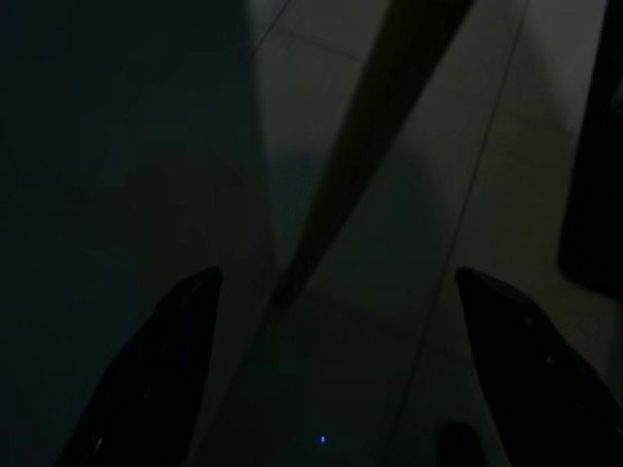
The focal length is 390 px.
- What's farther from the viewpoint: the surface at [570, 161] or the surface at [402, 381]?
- The surface at [570, 161].
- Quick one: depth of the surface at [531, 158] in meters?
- 0.85 meters.
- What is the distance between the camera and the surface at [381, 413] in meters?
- 0.65 meters.
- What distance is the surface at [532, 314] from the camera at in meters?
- 0.08 meters.
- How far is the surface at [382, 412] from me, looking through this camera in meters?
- 0.65 meters.
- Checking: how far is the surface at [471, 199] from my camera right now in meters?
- 0.81 meters.
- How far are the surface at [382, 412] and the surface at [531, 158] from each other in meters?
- 0.63 meters.
